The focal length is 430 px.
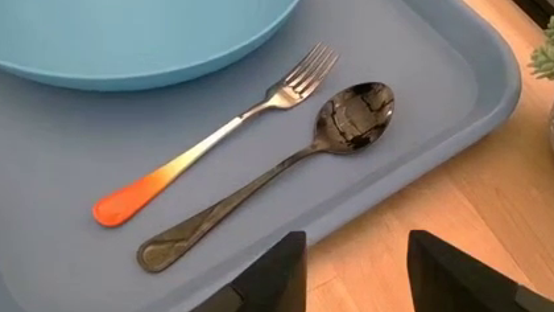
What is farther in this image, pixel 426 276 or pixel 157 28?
pixel 157 28

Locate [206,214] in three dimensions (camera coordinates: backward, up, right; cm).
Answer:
(-22.9, -3.1, -3.7)

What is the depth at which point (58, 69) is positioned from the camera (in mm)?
275

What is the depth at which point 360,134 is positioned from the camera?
247 mm

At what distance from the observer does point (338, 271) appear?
0.216 m

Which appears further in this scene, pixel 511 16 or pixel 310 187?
pixel 511 16

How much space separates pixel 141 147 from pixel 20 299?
95mm

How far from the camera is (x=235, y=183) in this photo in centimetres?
24.3

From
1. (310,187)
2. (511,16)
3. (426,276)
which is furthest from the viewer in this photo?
(511,16)

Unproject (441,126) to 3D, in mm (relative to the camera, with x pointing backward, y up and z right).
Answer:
(-268, 19, 106)

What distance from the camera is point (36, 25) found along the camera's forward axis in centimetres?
29.6

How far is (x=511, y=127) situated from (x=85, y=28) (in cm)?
29.0

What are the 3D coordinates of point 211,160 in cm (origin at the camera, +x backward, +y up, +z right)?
(-25.0, -0.3, -3.7)

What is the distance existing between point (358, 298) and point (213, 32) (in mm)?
201

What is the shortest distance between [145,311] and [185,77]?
0.130 meters

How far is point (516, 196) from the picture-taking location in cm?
24.4

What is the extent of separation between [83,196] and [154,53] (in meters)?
0.105

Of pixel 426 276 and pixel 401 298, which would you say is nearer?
pixel 426 276

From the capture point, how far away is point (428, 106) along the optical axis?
276 mm

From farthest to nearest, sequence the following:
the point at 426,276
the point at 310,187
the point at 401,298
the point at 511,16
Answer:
the point at 511,16 → the point at 310,187 → the point at 401,298 → the point at 426,276

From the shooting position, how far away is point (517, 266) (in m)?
0.220

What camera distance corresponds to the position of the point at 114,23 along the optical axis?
29.9cm

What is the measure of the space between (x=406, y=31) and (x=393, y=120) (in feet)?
0.289
